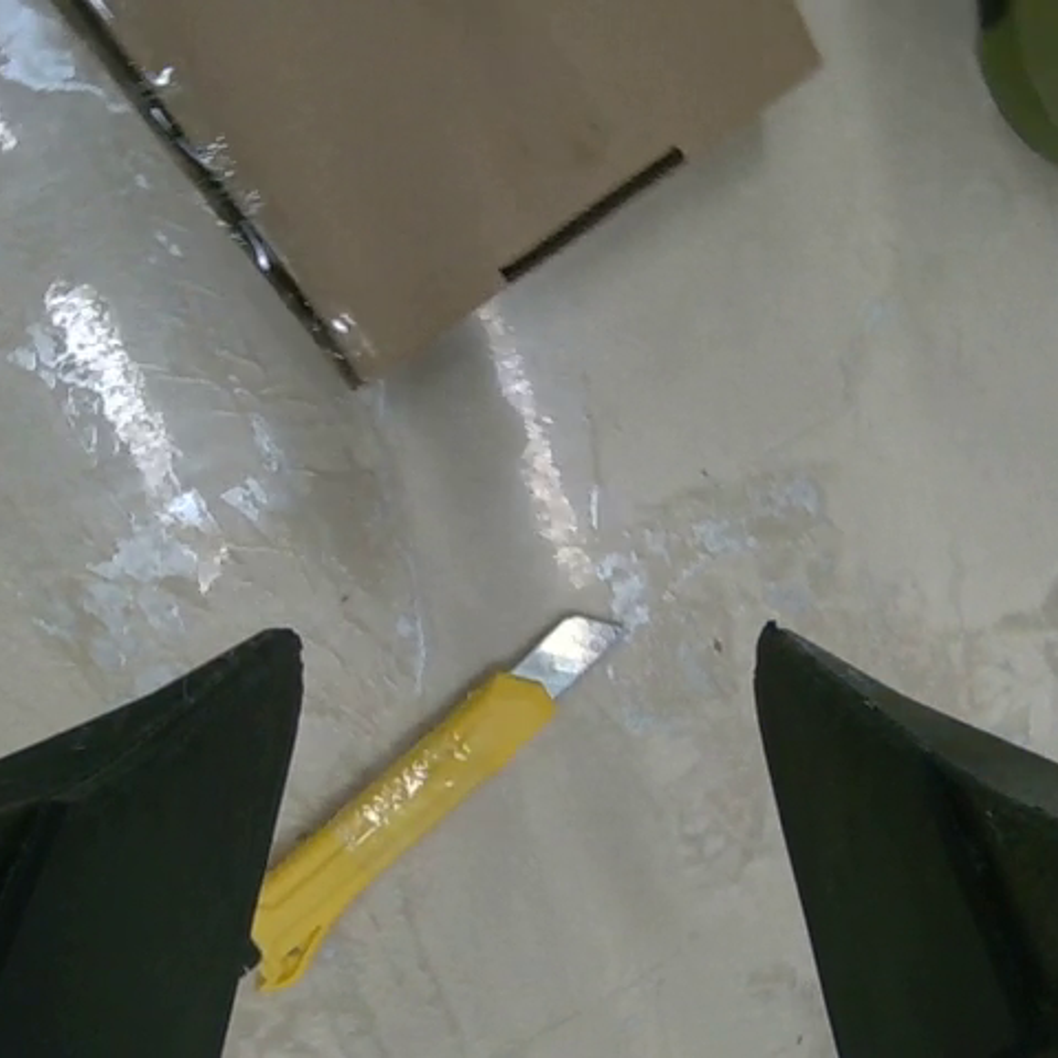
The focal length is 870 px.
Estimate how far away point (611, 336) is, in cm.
24.0
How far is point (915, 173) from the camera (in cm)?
24.4
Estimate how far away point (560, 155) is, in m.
0.19
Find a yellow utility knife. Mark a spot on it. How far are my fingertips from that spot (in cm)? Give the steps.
Where the fingertips would meet: pixel (525, 647), depth ≈ 14.9 cm
Yellow utility knife: pixel (307, 891), depth ≈ 25.6 cm
Forward = object depth - fingertip depth = 25.6 - 14.9 = 10.7 cm
Right of the fingertips ≈ -6.6 cm
Down from the fingertips ≈ 8.6 cm
Total distance = sqrt(forward^2 + right^2 + down^2) = sqrt(10.7^2 + (-6.6)^2 + 8.6^2) = 15.2 cm
